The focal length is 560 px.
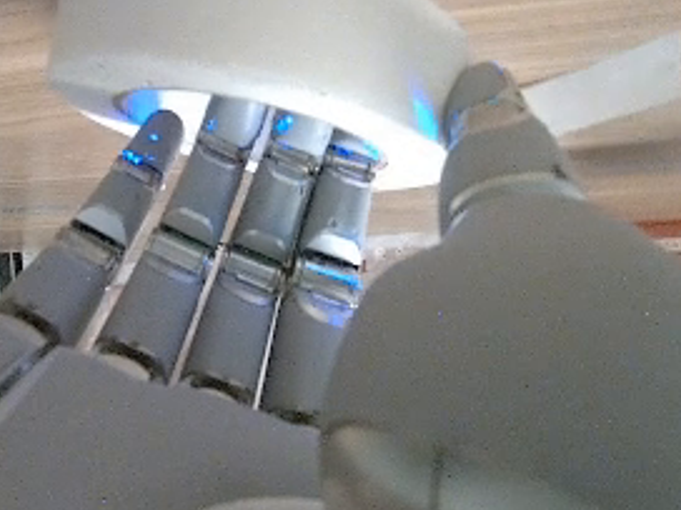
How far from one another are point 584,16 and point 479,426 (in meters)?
0.202

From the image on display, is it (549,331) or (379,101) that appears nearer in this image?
(549,331)

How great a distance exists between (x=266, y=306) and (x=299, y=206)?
0.081ft

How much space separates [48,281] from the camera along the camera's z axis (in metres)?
0.099

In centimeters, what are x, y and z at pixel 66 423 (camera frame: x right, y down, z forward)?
(-3.2, 1.8, 6.0)

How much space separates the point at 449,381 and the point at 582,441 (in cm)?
1.1

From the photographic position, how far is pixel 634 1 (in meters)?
0.209

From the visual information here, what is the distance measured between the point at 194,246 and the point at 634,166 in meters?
0.378

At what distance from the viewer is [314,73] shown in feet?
0.302

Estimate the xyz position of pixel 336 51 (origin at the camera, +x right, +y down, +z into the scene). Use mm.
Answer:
(-1, -31, 93)

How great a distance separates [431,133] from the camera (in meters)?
0.109

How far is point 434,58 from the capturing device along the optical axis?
106 mm

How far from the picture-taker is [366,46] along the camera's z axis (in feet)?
0.315

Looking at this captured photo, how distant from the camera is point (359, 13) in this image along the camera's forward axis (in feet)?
0.310

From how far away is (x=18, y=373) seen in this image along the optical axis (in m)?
0.065

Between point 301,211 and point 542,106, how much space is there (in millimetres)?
173

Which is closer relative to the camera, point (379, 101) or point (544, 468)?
point (544, 468)

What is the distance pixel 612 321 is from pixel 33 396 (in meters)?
0.062

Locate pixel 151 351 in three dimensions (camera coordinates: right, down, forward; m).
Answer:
(-0.038, 0.018, 0.104)

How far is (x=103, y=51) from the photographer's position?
0.091 m
